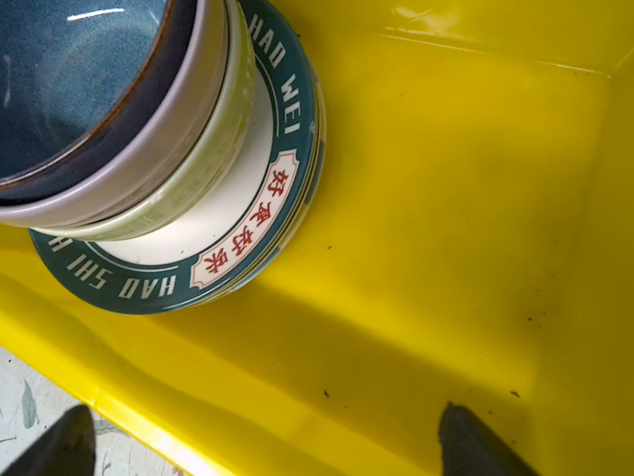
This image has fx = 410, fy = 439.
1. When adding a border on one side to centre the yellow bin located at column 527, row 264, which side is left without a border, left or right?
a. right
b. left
b
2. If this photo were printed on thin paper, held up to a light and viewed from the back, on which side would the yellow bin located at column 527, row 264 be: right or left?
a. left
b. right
a
